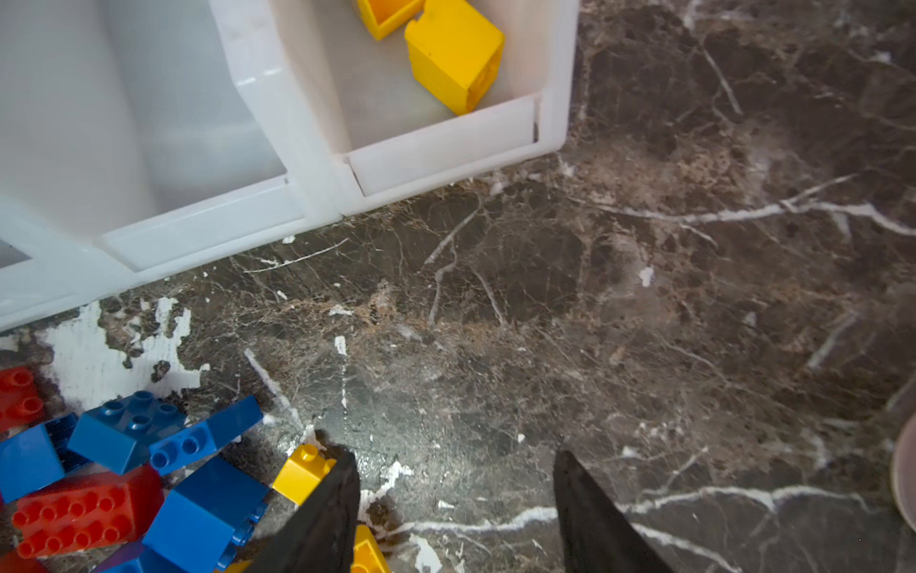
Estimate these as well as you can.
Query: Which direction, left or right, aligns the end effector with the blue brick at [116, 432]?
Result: Left.
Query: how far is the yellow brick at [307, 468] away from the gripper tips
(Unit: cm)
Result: 12.9 centimetres.
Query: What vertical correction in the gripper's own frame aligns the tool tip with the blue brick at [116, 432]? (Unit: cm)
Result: 4.9 centimetres down.
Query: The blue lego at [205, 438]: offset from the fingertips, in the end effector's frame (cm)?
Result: 12.4 centimetres left, 4.6 centimetres down, 4.8 centimetres forward.
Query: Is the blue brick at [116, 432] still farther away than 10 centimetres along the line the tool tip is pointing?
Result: No.
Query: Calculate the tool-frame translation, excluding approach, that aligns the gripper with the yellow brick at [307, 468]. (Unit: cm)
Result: 8.5 centimetres left, 7.9 centimetres down.
